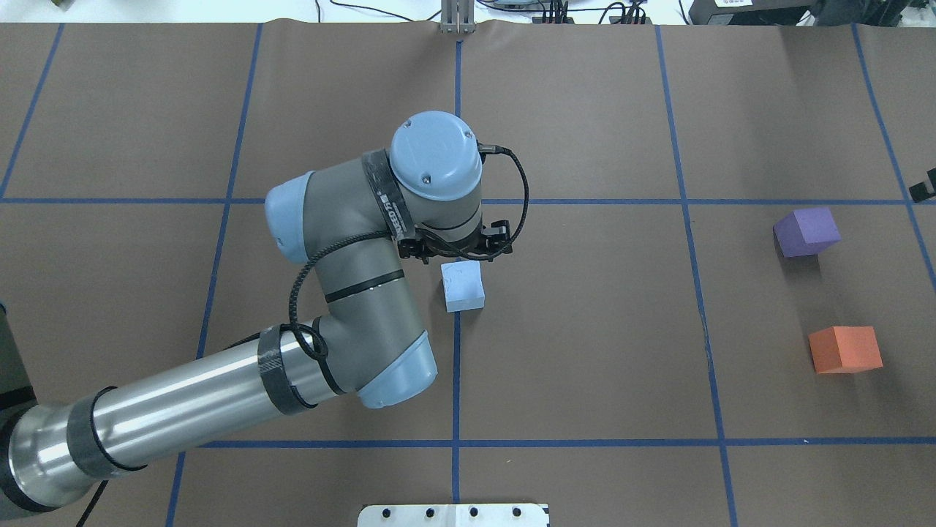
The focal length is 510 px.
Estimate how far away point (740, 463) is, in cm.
75.3
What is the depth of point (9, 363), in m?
0.465
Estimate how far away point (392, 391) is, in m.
0.441
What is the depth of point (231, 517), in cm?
71.5
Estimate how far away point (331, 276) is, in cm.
44.5
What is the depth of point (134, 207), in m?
0.891
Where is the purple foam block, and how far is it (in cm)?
(810, 231), 82.1 cm
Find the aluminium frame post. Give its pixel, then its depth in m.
(457, 17), 0.991 m
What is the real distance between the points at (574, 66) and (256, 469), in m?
0.899
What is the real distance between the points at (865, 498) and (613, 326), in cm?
42.4
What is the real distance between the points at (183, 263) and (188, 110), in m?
0.311
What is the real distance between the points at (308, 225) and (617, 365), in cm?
54.7
